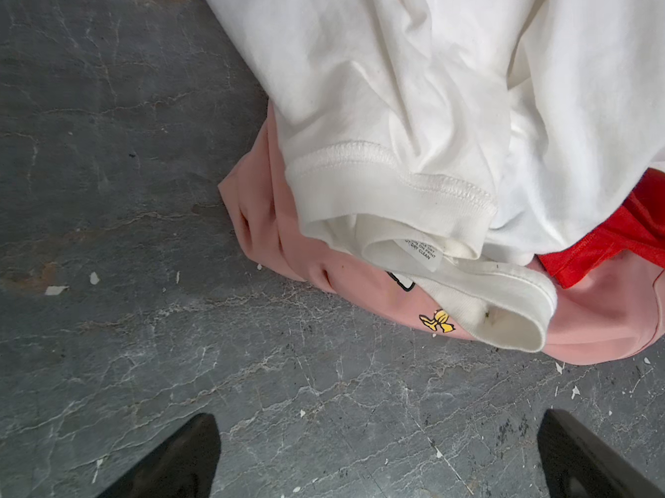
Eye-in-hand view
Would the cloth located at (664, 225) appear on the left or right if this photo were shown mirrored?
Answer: left
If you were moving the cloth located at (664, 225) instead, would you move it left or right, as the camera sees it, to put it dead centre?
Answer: left
